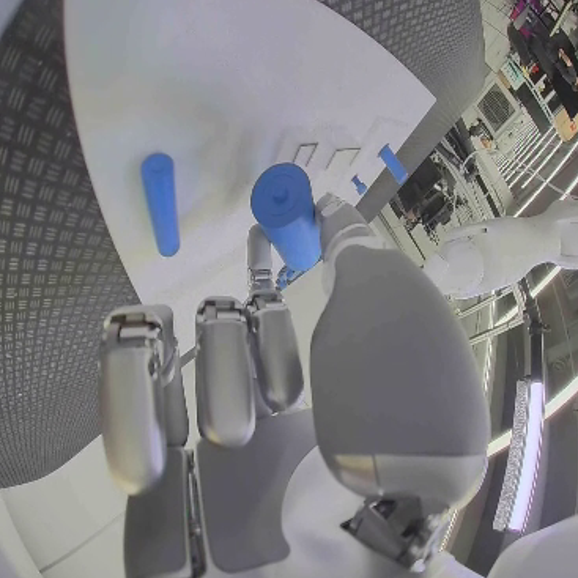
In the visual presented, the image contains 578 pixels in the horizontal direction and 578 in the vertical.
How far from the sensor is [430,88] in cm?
19.1

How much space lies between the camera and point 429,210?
159.8 cm

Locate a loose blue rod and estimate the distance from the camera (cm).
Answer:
(161, 202), 8.3 cm

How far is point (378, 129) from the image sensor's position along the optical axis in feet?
0.646

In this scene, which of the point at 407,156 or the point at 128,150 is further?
the point at 407,156

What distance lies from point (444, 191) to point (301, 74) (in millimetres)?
2005

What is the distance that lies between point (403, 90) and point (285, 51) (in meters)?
0.164

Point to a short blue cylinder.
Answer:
(287, 216)

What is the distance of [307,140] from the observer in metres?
0.127

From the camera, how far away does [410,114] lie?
21.2cm

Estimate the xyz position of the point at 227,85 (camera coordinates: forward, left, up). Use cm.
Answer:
(7.7, 2.9, 7.3)

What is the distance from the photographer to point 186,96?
6.9 centimetres

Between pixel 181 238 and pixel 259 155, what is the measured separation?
69 millimetres

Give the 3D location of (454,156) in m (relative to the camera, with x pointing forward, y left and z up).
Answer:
(0.550, -0.580, 0.379)

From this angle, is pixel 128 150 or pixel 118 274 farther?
pixel 118 274

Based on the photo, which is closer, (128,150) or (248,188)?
(128,150)

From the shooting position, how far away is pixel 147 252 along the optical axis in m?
0.120

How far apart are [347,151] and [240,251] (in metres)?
0.127

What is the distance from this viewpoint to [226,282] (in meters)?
0.245
